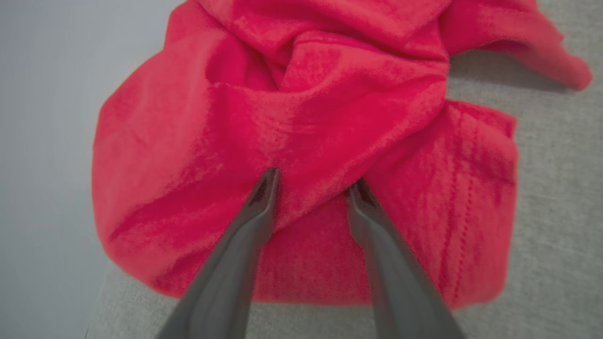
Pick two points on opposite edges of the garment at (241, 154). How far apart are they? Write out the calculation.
True size ≈ 17.6 cm
Opposite edges: (93, 154), (517, 154)
Apparent size = 517 - 93 = 424 px
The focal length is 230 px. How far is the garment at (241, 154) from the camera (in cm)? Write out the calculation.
Distance = focal length × true size / apparent size = 230 × 17.6 / 424 = 9.5 cm
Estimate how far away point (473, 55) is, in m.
0.103
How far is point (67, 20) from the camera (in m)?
0.308
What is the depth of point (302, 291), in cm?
8.9
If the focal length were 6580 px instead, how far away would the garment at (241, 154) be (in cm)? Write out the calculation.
Distance = focal length × true size / apparent size = 6580 × 17.6 / 424 = 273.1 cm
